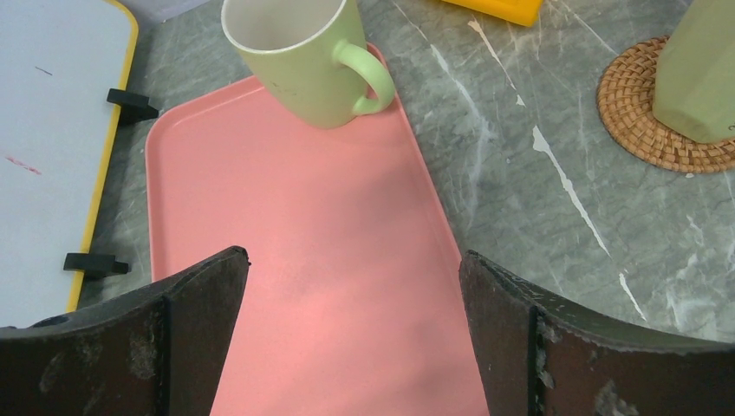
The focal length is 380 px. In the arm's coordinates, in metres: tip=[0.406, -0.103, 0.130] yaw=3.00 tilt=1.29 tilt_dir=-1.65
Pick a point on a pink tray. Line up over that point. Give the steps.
Pink tray: at (350, 347)
Spot straight below the gripper: (392, 299)
Gap right in the image ≈ -0.028 m
Gap up in the image ≈ -0.030 m
Image right, in the arm's axes = (cos(yaw), sin(yaw)) = (cos(3.00), sin(3.00)) = (-0.990, 0.141)
Image up, in the arm's axes = (-sin(yaw), cos(yaw)) = (-0.141, -0.990)
Move = gap right · image right + gap up · image up = -0.028 · (-0.990, 0.141) + (-0.030) · (-0.141, -0.990) = (0.032, 0.026) m
Goal = tip + move = (0.406, -0.103) + (0.032, 0.026) = (0.438, -0.077) m
Distance to move = √(0.032² + 0.026²) = 0.041 m
Lined up before moving (within 0.02 m)? 0.041 ≥ 0.02, so no
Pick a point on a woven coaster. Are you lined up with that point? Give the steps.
Woven coaster: at (639, 132)
Spot straight below the gripper: (392, 299)
Gap right in the image ≈ 0.170 m
Gap up in the image ≈ 0.105 m
Image right, in the arm's axes = (cos(yaw), sin(yaw)) = (cos(3.00), sin(3.00)) = (-0.990, 0.141)
Image up, in the arm's axes = (-sin(yaw), cos(yaw)) = (-0.141, -0.990)
Move = gap right · image right + gap up · image up = 0.170 · (-0.990, 0.141) + 0.105 · (-0.141, -0.990) = (-0.183, -0.080) m
Goal = tip + move = (0.406, -0.103) + (-0.183, -0.080) = (0.223, -0.183) m
Distance to move = √((-0.183)² + (-0.080)²) = 0.200 m
Lined up (within 0.02 m)? 0.200 ≥ 0.02, so no
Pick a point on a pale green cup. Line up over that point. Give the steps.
Pale green cup: at (295, 47)
Spot straight below the gripper: (392, 299)
Gap right in the image ≈ -0.036 m
Gap up in the image ≈ 0.120 m
Image right, in the arm's axes = (cos(yaw), sin(yaw)) = (cos(3.00), sin(3.00)) = (-0.990, 0.141)
Image up, in the arm's axes = (-sin(yaw), cos(yaw)) = (-0.141, -0.990)
Move = gap right · image right + gap up · image up = -0.036 · (-0.990, 0.141) + 0.120 · (-0.141, -0.990) = (0.019, -0.124) m
Goal = tip + move = (0.406, -0.103) + (0.019, -0.124) = (0.425, -0.227) m
Distance to move = √(0.019² + (-0.124)²) = 0.125 m
Lined up before moving (within 0.02 m)? 0.125 ≥ 0.02, so no
